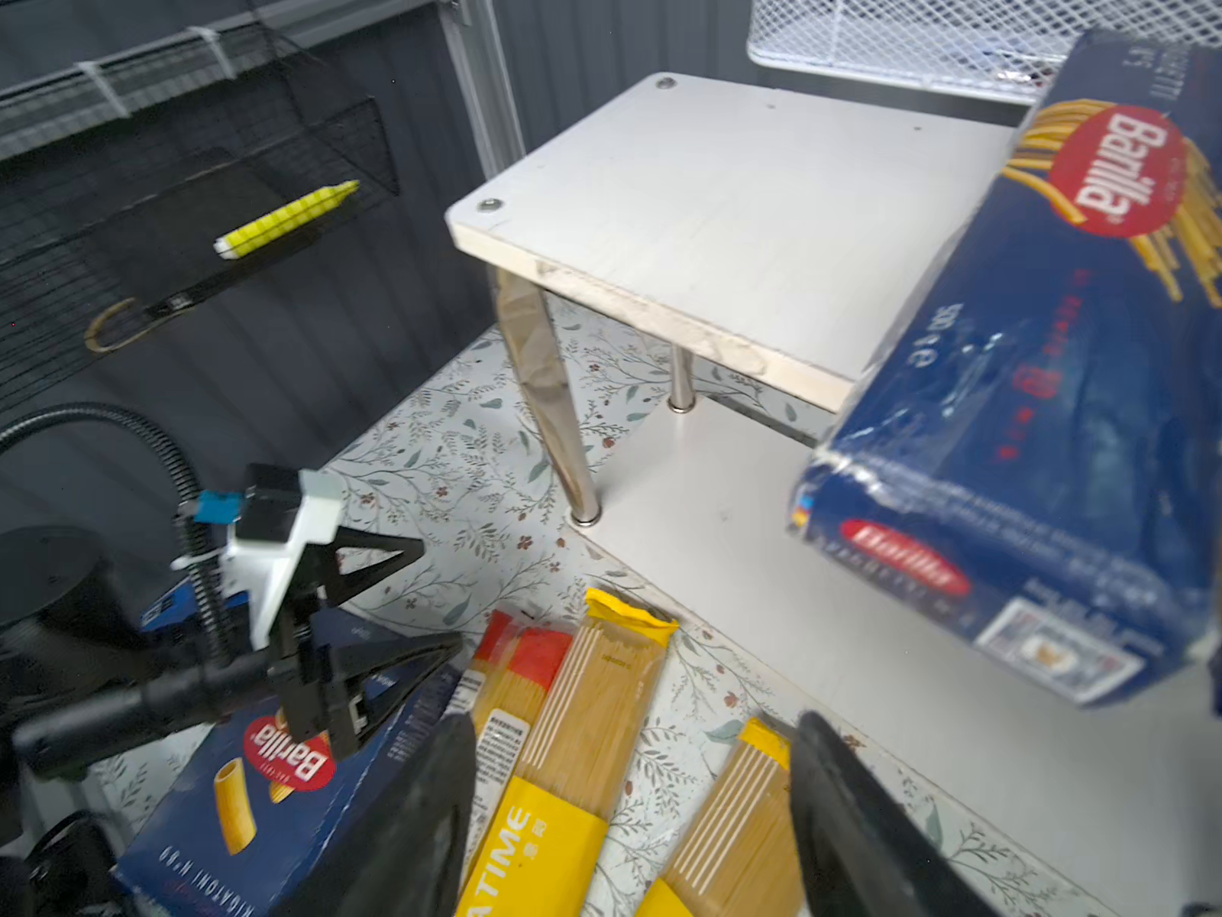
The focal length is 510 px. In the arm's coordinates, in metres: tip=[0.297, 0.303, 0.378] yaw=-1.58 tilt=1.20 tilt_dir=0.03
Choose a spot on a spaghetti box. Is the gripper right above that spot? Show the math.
Spaghetti box: pixel (1013, 479)
Spot straight below the gripper: (673, 885)
Error right in the picture ≈ 0.077 m
Error up in the picture ≈ 0.036 m
Picture right, in the arm's axes = (cos(yaw), sin(yaw)) = (cos(-1.58), sin(-1.58)) = (-0.009, -1.000)
Picture up, in the arm's axes = (-sin(yaw), cos(yaw)) = (1.000, -0.009)
Move = error right × picture right + error up × picture up = 0.077 × (-0.009, -1.000) + 0.036 × (1.000, -0.009) = (0.035, -0.077) m
Target = tip + move = (0.297, 0.303) + (0.035, -0.077) = (0.332, 0.226) m
Length of the move = √(0.035² + (-0.077)²) = 0.085 m
Lined up (within 0.02 m)? 0.085 ≥ 0.02, so no
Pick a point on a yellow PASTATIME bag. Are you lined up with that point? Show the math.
Yellow PASTATIME bag: pixel (544, 842)
Spot straight below the gripper: (673, 885)
Error right in the picture ≈ -0.090 m
Error up in the picture ≈ 0.023 m
Picture right, in the arm's axes = (cos(yaw), sin(yaw)) = (cos(-1.58), sin(-1.58)) = (-0.009, -1.000)
Picture up, in the arm's axes = (-sin(yaw), cos(yaw)) = (1.000, -0.009)
Move = error right × picture right + error up × picture up = -0.090 × (-0.009, -1.000) + 0.023 × (1.000, -0.009) = (0.024, 0.090) m
Target = tip + move = (0.297, 0.303) + (0.024, 0.090) = (0.321, 0.393) m
Length of the move = √(0.024² + 0.090²) = 0.093 m
Lined up (within 0.02 m)? 0.093 ≥ 0.02, so no
